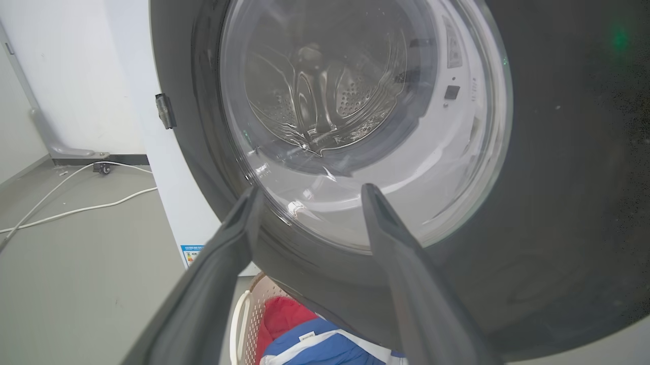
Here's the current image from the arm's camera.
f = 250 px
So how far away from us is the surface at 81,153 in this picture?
951 mm
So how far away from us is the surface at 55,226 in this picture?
731 mm
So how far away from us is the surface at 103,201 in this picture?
843 mm
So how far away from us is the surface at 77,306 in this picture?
536 mm
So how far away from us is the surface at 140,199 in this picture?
863 mm
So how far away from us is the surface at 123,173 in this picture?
989 mm
